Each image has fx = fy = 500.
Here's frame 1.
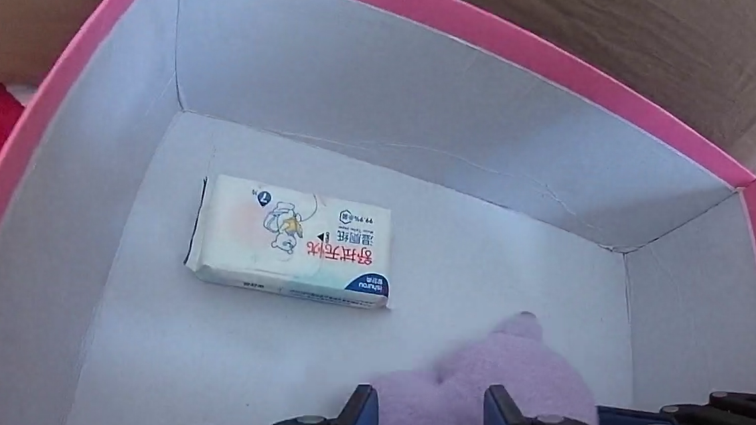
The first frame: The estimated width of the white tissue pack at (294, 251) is 4 centimetres.
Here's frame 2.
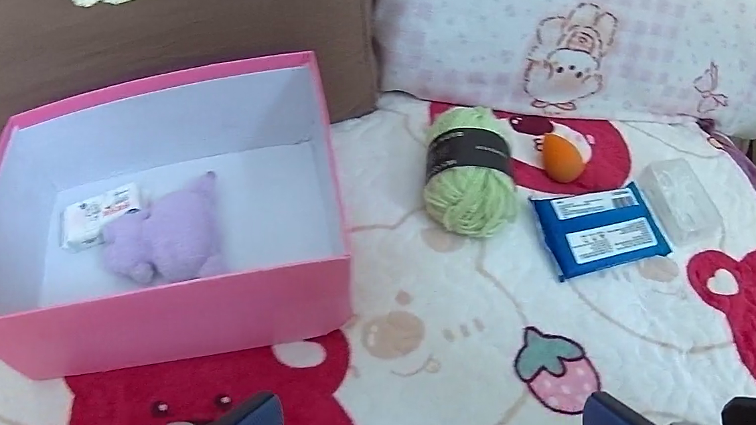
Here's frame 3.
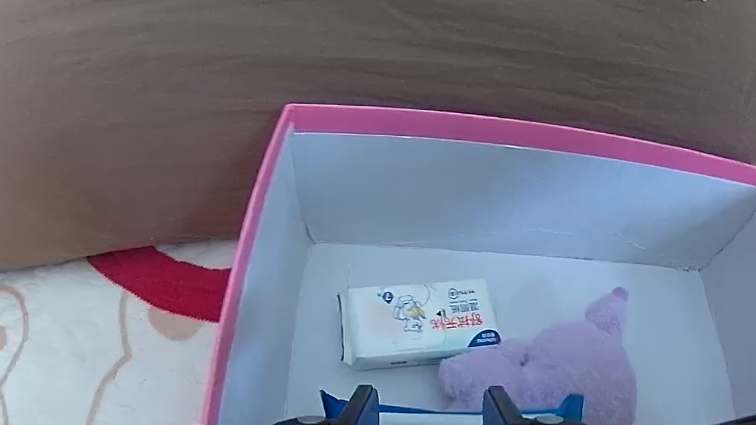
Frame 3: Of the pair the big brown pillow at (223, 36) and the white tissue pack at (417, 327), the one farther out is the white tissue pack.
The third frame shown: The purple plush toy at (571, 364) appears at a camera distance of 24 centimetres.
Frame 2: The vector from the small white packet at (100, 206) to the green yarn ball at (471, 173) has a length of 33 centimetres.
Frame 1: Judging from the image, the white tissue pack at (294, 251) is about 8 centimetres long.
